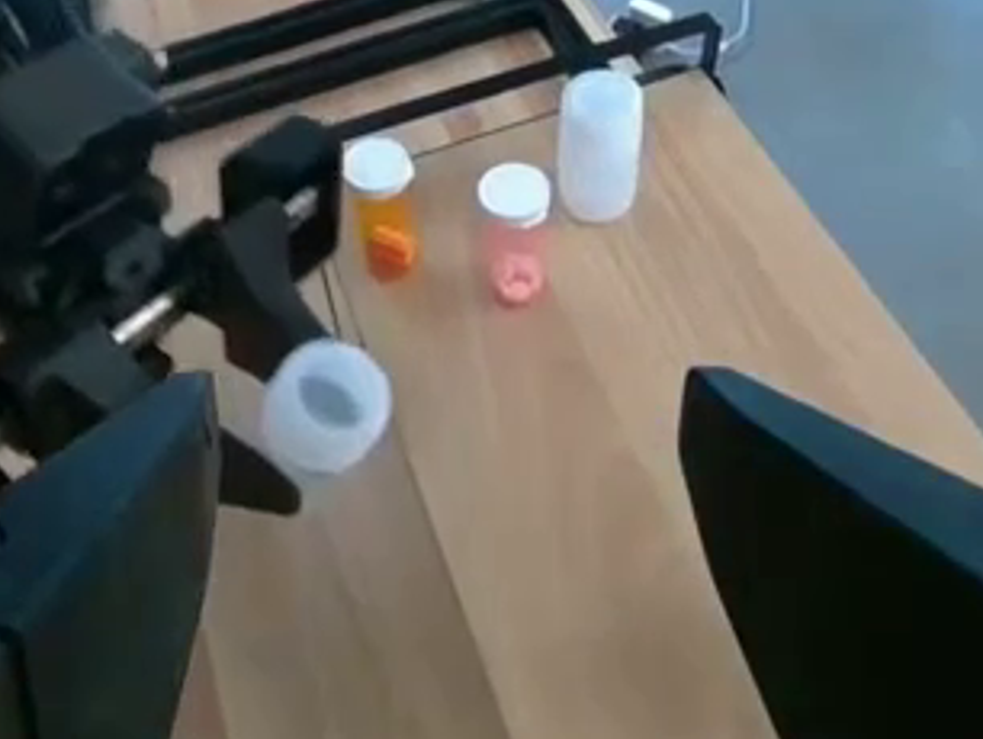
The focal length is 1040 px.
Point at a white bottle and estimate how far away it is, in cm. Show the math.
Position in the image: (599, 97)
Edge pixels: (560, 146), (640, 146)
Apparent span = 640 - 560 = 80 px
True span: about 3.2 cm
Depth = focal length * true span / apparent span = 1040 * 3.2 / 80 = 41.6 cm
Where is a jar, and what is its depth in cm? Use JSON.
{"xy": [515, 194], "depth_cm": 38.4}
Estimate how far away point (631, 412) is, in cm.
39.1
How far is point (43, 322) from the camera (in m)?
0.291
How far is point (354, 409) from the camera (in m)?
0.294
